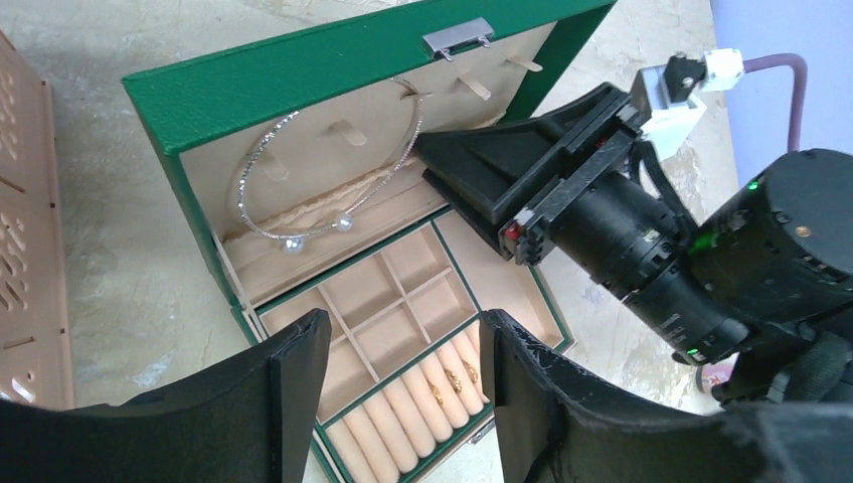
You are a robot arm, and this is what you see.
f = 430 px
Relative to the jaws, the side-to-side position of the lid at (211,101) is 6.2 cm left.
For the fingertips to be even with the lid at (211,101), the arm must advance 4.3 cm.
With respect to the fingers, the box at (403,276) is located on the left.
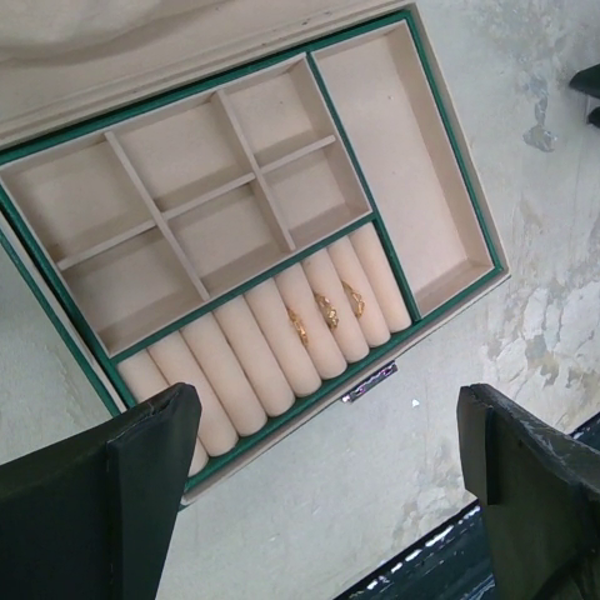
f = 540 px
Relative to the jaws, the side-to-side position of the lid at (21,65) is 10.9 cm left.
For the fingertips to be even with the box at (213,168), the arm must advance 13.4 cm.
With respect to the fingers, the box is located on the left.
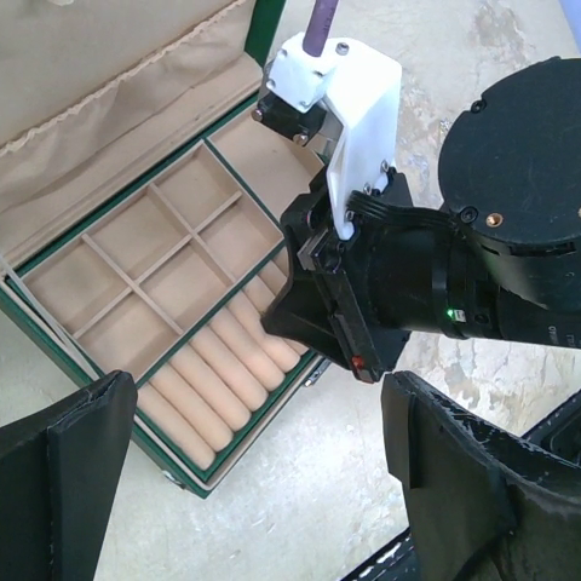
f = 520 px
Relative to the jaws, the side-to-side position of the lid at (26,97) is 10.7 cm left.
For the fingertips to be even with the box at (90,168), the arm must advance 17.0 cm.
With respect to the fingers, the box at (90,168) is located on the left.
